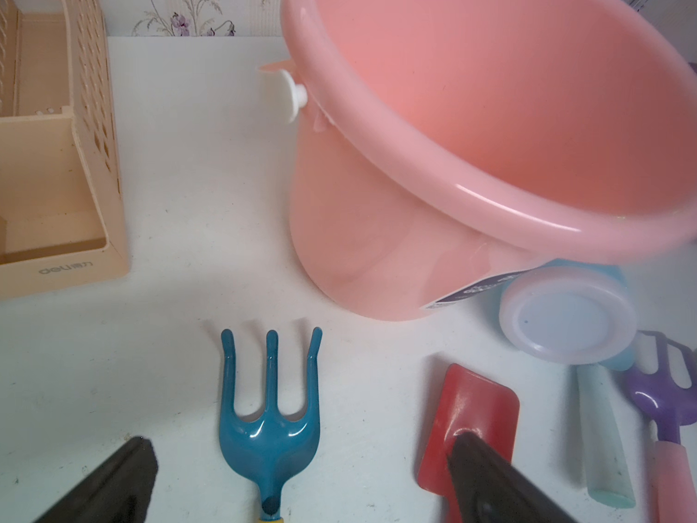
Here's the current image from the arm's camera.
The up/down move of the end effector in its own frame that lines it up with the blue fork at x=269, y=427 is 10.2 cm down.
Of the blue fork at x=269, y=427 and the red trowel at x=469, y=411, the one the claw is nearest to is the blue fork.
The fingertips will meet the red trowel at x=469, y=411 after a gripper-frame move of 13.0 cm right, 11.5 cm down and 11.1 cm forward.
